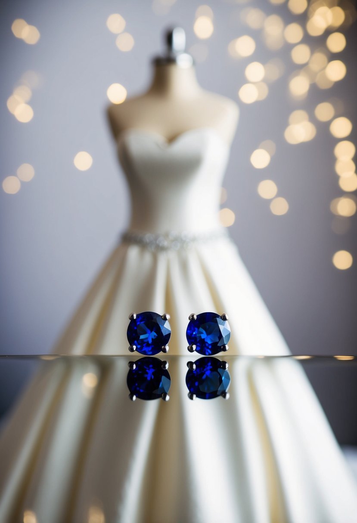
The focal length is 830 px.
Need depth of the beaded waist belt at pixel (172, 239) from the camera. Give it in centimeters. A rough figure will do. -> Roughly 232 centimeters.
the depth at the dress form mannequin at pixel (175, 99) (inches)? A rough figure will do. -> Around 94 inches.
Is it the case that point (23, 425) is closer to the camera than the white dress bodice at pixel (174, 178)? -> Yep
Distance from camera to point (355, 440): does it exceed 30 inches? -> Yep
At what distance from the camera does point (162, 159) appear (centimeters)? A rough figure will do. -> 230 centimeters.
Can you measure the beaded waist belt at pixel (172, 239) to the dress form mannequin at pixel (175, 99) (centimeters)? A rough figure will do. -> Roughly 41 centimeters.
